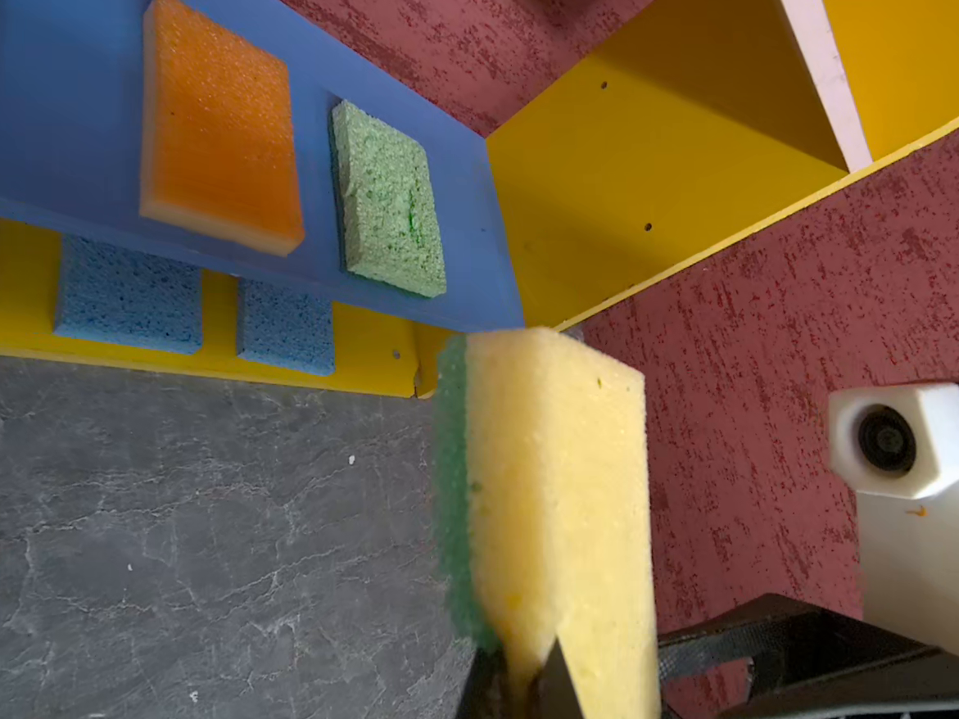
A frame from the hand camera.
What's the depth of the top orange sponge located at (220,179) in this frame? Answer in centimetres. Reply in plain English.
Measured from the camera, the top orange sponge located at (220,179) is 26.5 centimetres away.
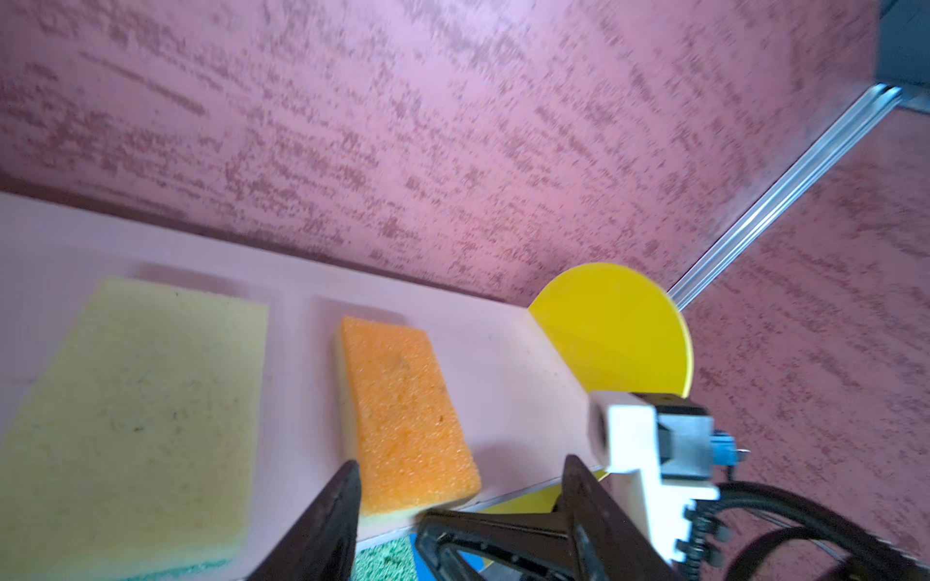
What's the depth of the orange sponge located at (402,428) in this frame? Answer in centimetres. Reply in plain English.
Measured from the camera, the orange sponge located at (402,428) is 18.3 centimetres away.
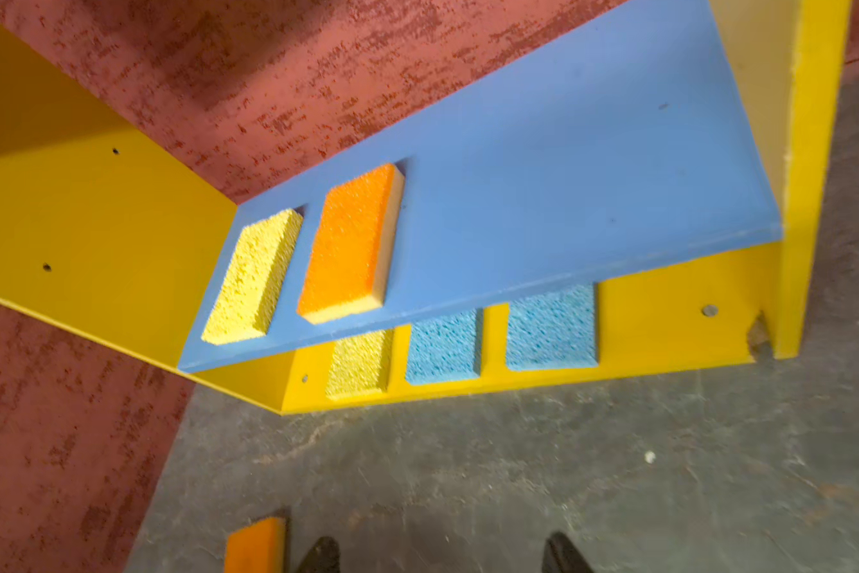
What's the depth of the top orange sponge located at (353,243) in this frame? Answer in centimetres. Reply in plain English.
Measured from the camera, the top orange sponge located at (353,243) is 31.9 centimetres away.
